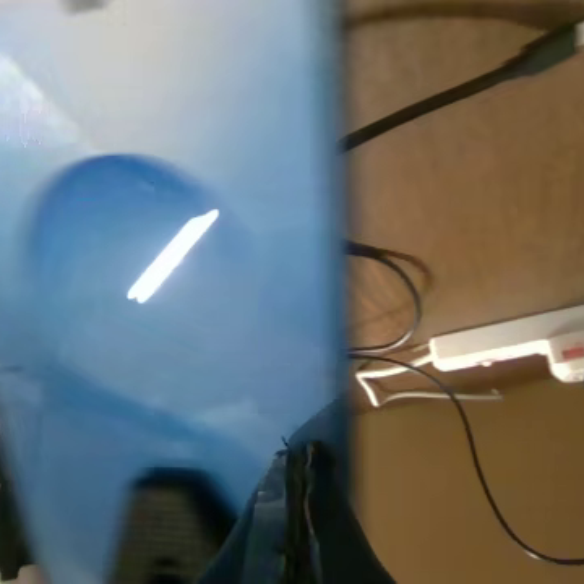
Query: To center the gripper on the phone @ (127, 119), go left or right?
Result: left
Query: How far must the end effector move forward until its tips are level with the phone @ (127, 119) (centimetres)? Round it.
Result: approx. 10 centimetres
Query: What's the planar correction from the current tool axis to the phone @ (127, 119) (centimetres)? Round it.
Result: left by 6 centimetres / up by 5 centimetres
